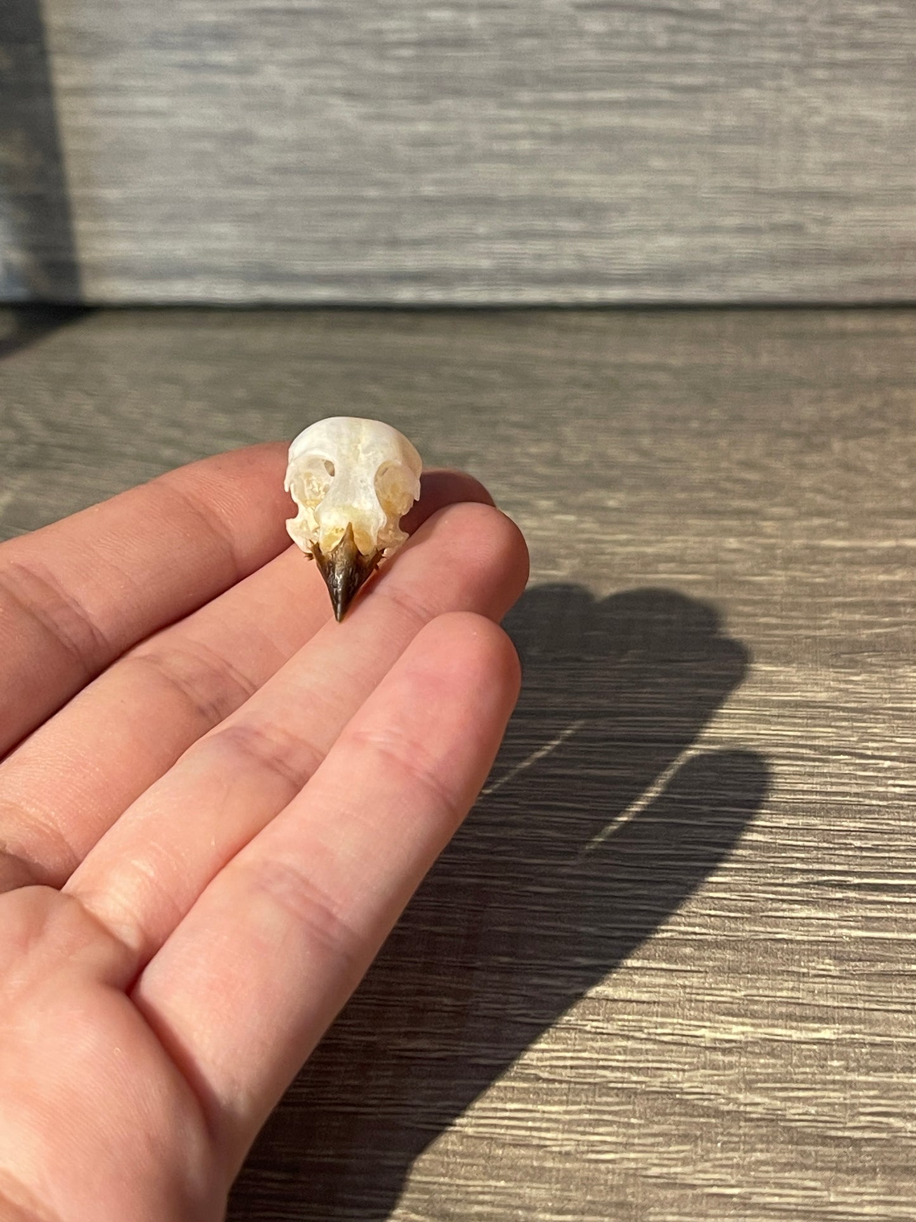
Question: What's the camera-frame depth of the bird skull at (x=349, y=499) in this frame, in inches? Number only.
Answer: 10.4

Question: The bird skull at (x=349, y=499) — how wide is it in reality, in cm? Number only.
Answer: 1.7

